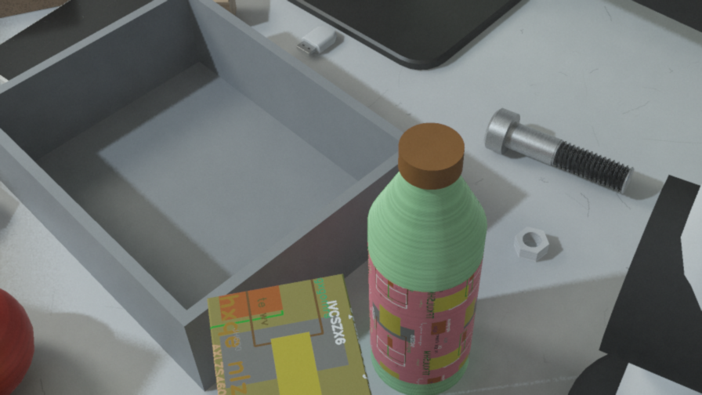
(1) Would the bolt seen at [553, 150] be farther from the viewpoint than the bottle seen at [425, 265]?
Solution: Yes.
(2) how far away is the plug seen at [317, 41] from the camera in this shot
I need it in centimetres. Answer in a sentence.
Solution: The z-distance from the camera to the plug seen at [317, 41] is 72.3 centimeters.
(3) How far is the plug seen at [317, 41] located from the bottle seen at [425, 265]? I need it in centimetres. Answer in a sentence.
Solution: The vector from the plug seen at [317, 41] to the bottle seen at [425, 265] has a length of 33.8 centimeters.
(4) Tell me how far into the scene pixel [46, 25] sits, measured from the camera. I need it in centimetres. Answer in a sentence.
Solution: Seen from the camera, pixel [46, 25] lies at a depth of 74.7 centimeters.
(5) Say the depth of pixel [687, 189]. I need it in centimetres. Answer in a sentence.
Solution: From where the picture was taken, pixel [687, 189] is about 37.3 centimeters away.
